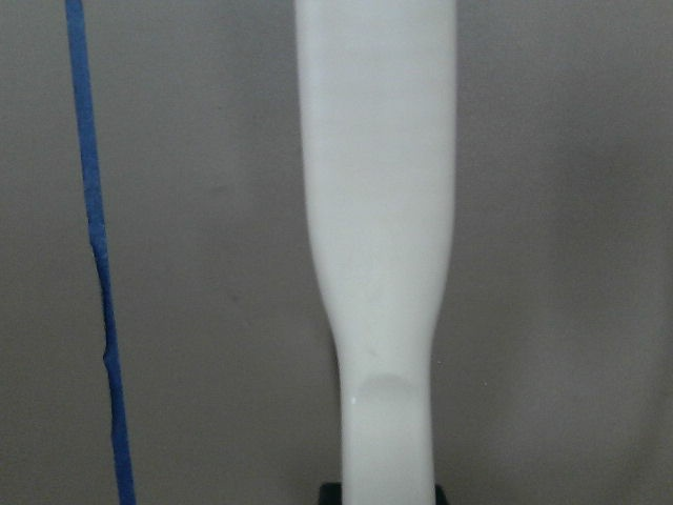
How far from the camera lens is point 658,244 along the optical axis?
0.235 metres

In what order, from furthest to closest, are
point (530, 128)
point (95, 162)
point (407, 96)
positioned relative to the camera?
1. point (95, 162)
2. point (530, 128)
3. point (407, 96)

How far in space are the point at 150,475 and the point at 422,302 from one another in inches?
8.63

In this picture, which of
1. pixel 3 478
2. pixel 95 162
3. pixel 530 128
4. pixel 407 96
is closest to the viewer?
pixel 407 96

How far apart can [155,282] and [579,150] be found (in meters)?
0.227

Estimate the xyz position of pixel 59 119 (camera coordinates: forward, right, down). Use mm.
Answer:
(259, -149, -70)

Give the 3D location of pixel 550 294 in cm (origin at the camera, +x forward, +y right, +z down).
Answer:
(24.3, 10.6, 2.2)

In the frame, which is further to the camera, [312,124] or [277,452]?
[277,452]

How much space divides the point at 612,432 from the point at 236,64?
0.877ft

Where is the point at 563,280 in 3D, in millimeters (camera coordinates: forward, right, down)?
(241, 112, 15)

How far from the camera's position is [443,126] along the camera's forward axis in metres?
0.141

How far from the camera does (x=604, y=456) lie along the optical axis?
24.8cm

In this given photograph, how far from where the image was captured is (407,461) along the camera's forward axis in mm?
140

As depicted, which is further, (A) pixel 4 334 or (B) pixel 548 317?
(A) pixel 4 334

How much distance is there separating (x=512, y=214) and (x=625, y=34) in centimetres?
9.7

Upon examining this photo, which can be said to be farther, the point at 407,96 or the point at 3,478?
the point at 3,478

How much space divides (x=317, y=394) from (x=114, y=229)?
5.54 inches

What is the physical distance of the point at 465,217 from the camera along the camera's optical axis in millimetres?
243

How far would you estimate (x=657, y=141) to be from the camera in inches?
9.06

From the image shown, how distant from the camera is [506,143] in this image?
0.778ft

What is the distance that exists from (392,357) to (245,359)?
14.3 centimetres

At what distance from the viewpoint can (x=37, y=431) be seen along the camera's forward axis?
28.0cm

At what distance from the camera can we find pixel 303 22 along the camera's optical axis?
0.472 feet
